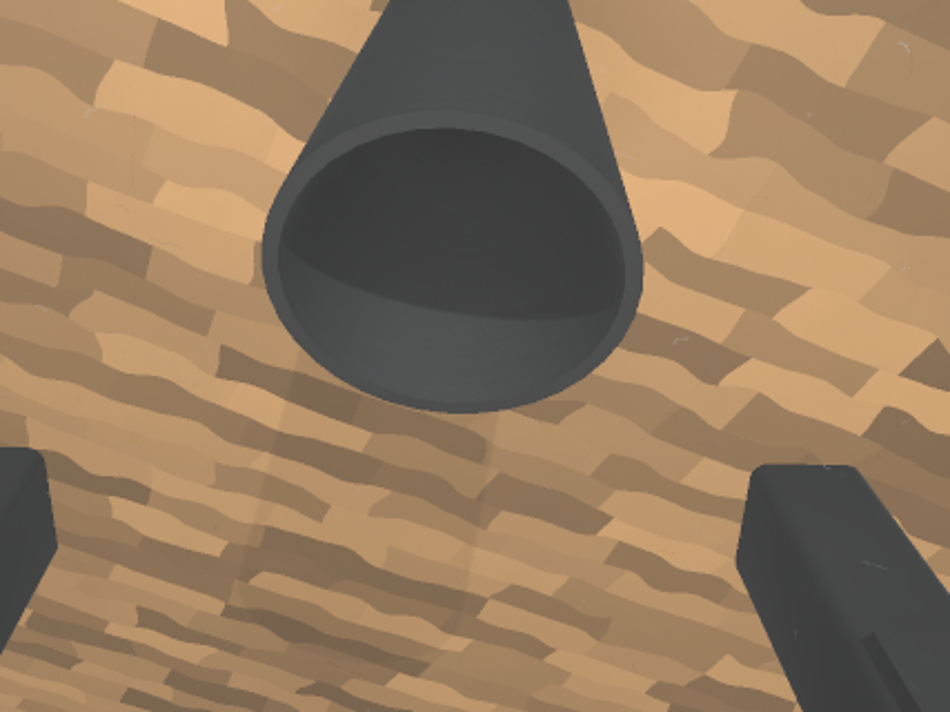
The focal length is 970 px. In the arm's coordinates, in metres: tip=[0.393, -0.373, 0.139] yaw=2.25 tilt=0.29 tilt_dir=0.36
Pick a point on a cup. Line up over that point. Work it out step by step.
Cup: pixel (459, 214)
Spot straight below the gripper: (467, 18)
Offset right in the picture ≈ 0.003 m
Offset up in the picture ≈ -0.028 m
Picture right, in the arm's axes = (cos(yaw), sin(yaw)) = (cos(2.25), sin(2.25)) = (-0.628, 0.778)
Picture up, in the arm's axes = (-sin(yaw), cos(yaw)) = (-0.778, -0.628)
Move = offset right × picture right + offset up × picture up = 0.003 × (-0.628, 0.778) + (-0.028) × (-0.778, -0.628) = (0.020, 0.020) m
Goal = tip + move = (0.393, -0.373) + (0.020, 0.020) = (0.413, -0.353) m
Length of the move = √(0.020² + 0.020²) = 0.028 m
Already lined up (within 0.02 m)? 0.028 ≥ 0.02, so no
